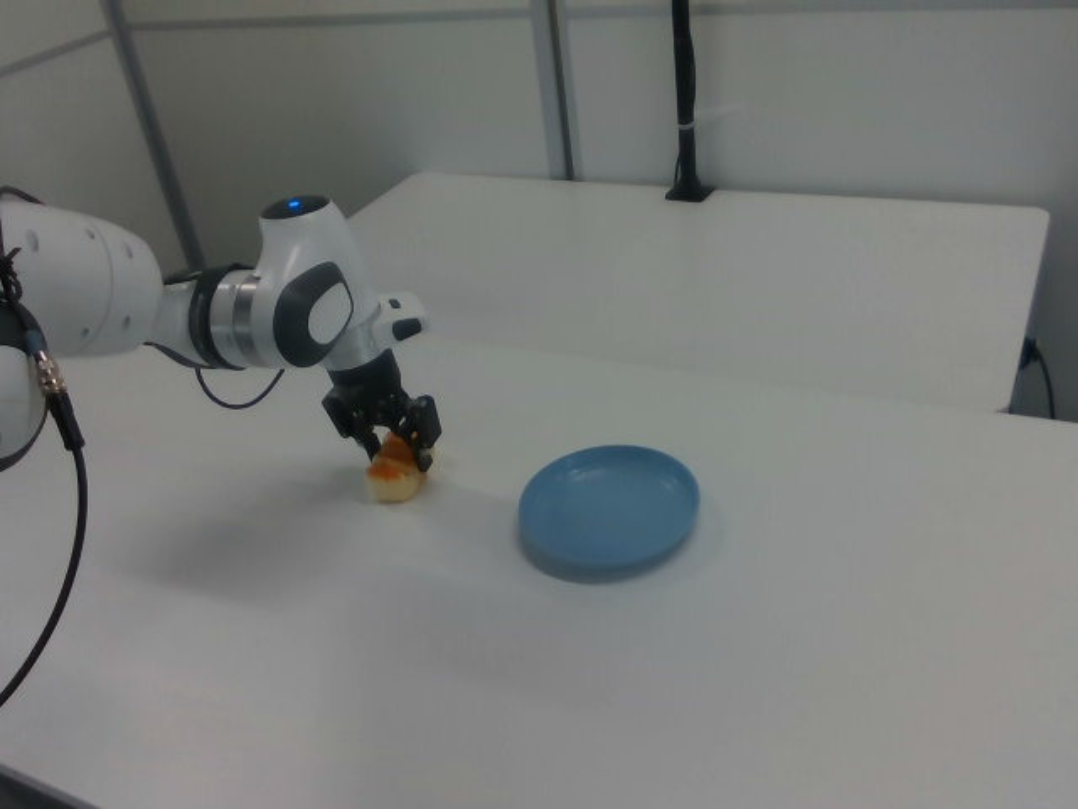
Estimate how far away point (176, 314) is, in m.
0.984
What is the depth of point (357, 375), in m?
1.108
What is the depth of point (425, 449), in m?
1.194
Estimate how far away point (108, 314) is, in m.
0.751
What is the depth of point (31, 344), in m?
0.639
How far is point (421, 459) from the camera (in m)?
1.202
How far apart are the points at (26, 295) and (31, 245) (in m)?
0.035
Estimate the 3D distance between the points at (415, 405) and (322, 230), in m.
0.234
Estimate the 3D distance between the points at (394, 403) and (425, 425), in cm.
4.2
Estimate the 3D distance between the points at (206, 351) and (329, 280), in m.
0.139
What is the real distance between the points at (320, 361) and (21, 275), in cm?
43.3
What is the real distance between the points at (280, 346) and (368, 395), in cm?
17.7
